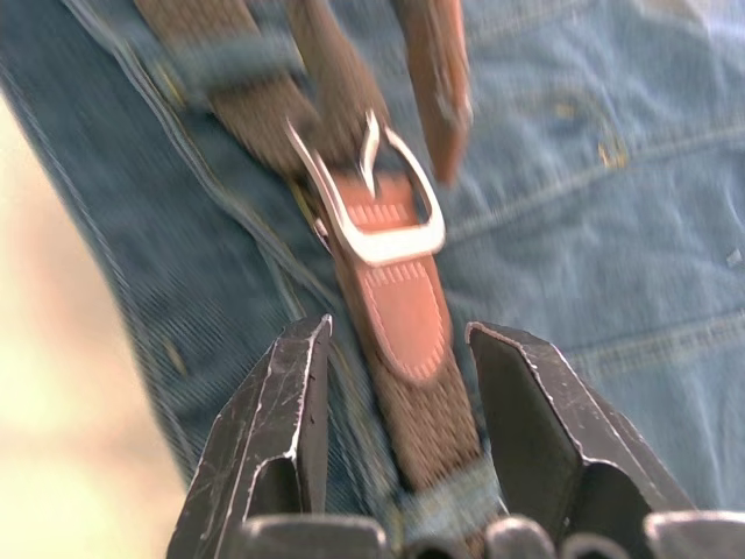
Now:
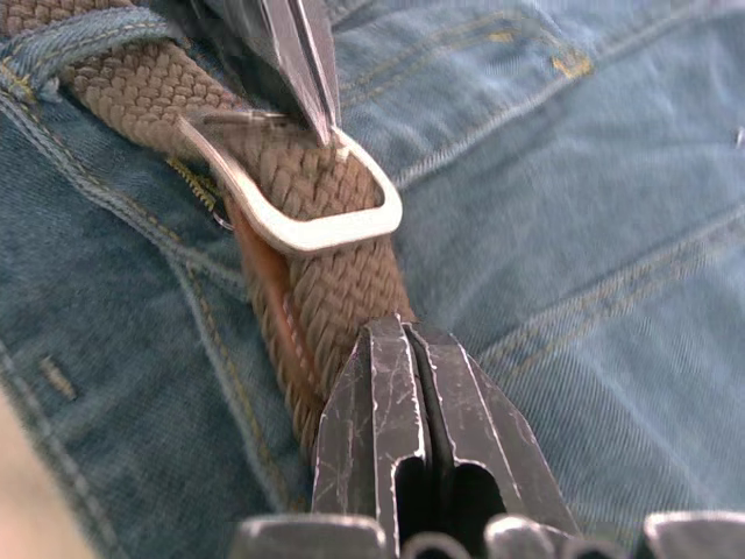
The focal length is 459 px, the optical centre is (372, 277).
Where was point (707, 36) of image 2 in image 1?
[726, 164]
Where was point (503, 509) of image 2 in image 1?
on the gripper
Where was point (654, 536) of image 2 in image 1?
on the gripper
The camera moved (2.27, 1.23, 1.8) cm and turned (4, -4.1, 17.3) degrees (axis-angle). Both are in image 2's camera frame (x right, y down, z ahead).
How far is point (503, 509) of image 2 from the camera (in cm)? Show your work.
In image 1: it moves with the camera, so can't triangulate
Depth by eye ~ 5.4 cm
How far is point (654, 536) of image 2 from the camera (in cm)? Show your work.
In image 1: it moves with the camera, so can't triangulate
Depth by eye ~ 4.6 cm
